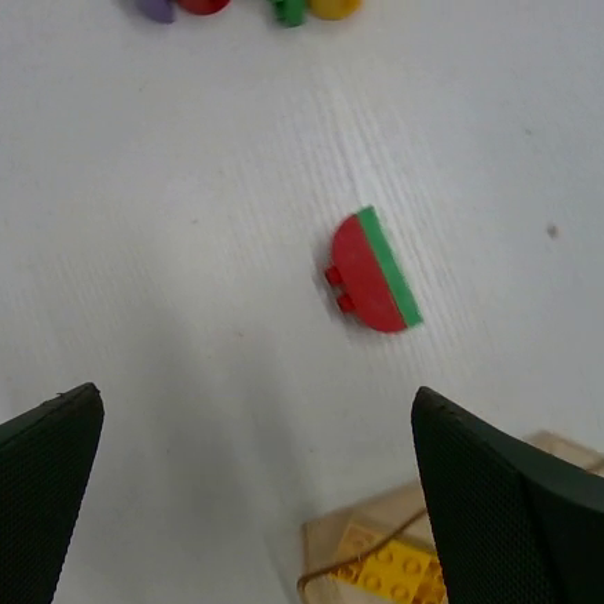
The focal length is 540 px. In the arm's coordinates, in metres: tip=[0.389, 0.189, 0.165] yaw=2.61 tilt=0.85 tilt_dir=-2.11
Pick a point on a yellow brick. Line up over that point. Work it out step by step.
Yellow brick: pixel (395, 572)
Going straight down, the gripper lands at: (262, 357)
Offset right in the picture ≈ 0.072 m
Offset up in the picture ≈ -0.113 m
Picture right, in the arm's axes = (cos(yaw), sin(yaw)) = (cos(2.61), sin(2.61)) = (-0.862, 0.507)
Picture up, in the arm's axes = (-sin(yaw), cos(yaw)) = (-0.507, -0.862)
Move = offset right × picture right + offset up × picture up = 0.072 × (-0.862, 0.507) + (-0.113) × (-0.507, -0.862) = (-0.005, 0.134) m
Goal = tip + move = (0.389, 0.189) + (-0.005, 0.134) = (0.384, 0.323) m
Distance to move = √((-0.005)² + 0.134²) = 0.134 m
Lined up before moving (within 0.02 m)? 0.134 ≥ 0.02, so no
